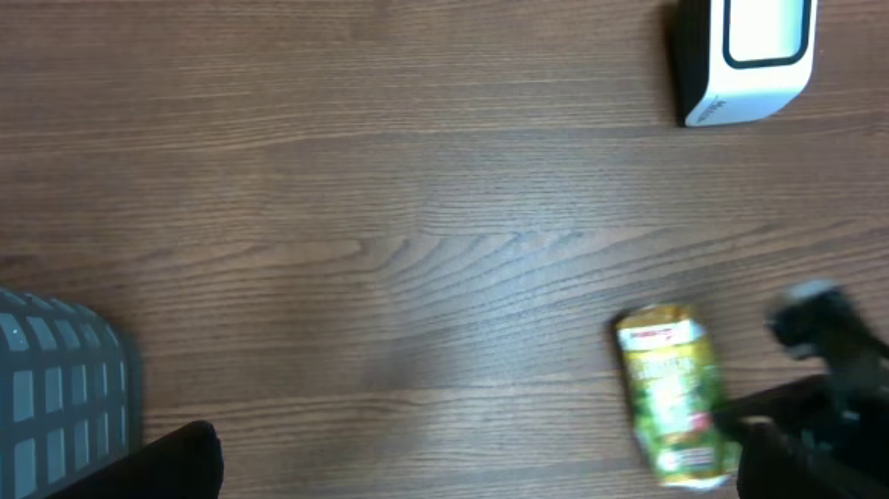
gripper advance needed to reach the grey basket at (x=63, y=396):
5.9in
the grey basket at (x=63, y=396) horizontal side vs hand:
left
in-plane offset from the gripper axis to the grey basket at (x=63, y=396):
left by 9.3in, down by 4.5in
